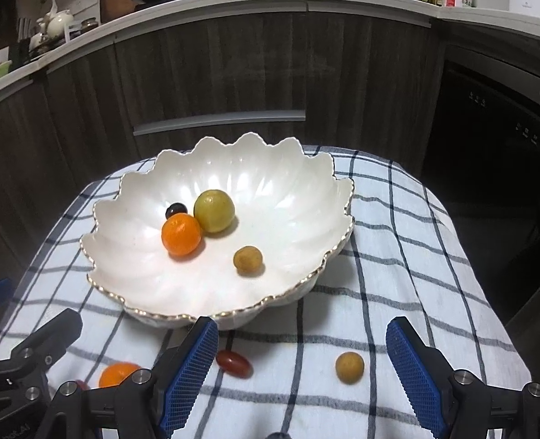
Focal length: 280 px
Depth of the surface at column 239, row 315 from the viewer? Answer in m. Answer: 0.165
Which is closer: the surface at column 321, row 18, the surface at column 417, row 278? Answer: surface at column 417, row 278
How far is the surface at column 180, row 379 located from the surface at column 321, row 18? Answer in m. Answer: 0.811
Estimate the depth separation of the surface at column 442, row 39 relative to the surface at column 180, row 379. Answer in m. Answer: 0.491
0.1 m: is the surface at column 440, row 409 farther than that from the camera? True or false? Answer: false
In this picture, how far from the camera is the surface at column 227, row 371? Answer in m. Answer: 0.191
